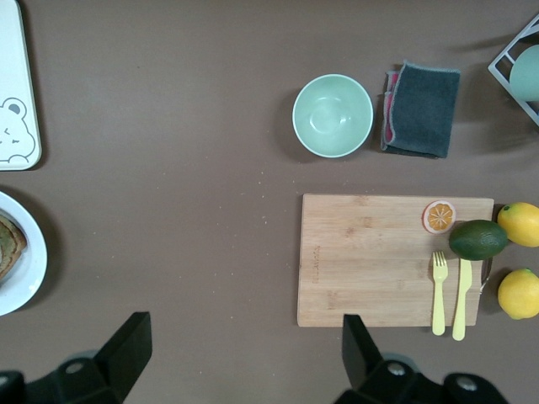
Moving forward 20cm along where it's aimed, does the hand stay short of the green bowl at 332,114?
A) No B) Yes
B
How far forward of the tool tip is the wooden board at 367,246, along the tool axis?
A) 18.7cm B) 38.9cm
B
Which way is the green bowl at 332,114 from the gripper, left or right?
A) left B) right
B
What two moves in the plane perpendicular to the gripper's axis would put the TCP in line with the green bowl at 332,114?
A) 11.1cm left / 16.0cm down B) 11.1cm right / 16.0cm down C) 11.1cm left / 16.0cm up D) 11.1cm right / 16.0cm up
D
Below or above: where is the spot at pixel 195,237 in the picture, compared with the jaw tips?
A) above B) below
A
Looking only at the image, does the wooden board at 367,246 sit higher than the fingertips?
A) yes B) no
A
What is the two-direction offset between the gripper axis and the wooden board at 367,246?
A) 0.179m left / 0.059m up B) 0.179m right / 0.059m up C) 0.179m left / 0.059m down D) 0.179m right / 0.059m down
D
